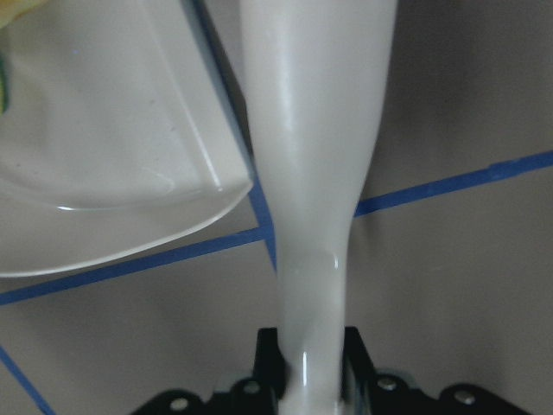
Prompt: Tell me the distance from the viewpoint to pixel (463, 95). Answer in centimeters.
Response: about 21.5 cm

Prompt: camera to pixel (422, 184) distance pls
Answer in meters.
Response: about 0.240 m

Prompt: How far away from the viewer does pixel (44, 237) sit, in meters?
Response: about 0.257 m

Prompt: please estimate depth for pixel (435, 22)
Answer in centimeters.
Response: about 19.9 cm

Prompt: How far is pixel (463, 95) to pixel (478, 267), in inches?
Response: about 4.7 in

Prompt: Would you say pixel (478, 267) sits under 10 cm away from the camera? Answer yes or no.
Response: no

